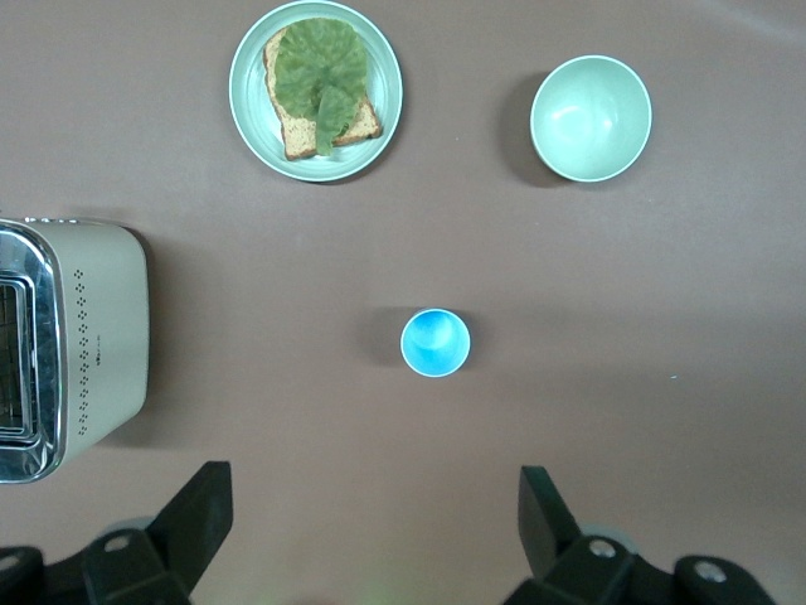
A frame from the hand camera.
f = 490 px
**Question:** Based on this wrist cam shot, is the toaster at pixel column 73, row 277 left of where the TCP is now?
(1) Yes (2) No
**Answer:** (1)

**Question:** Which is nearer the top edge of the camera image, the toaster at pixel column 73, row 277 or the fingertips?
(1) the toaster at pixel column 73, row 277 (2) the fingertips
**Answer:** (1)

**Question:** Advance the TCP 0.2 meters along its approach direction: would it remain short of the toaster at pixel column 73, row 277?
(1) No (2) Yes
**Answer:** (2)

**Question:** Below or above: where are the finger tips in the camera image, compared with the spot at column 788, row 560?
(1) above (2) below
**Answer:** (1)

